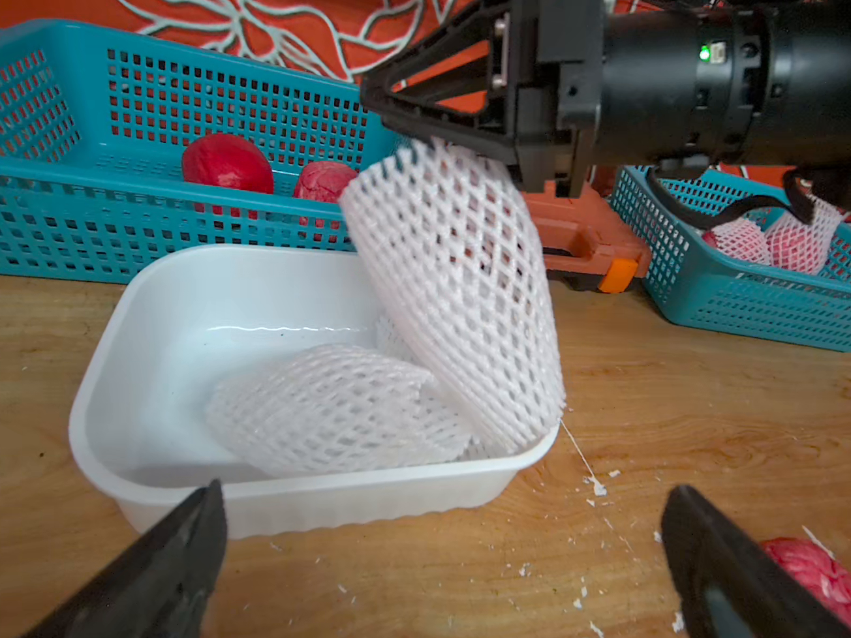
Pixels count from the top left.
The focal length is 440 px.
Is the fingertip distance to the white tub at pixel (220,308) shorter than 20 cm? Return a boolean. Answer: False
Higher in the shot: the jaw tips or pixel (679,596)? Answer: The jaw tips
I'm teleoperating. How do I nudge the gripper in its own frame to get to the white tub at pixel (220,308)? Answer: Left 16.2 cm, then down 8.4 cm, then forward 20.3 cm
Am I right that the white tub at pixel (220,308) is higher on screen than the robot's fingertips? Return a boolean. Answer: True
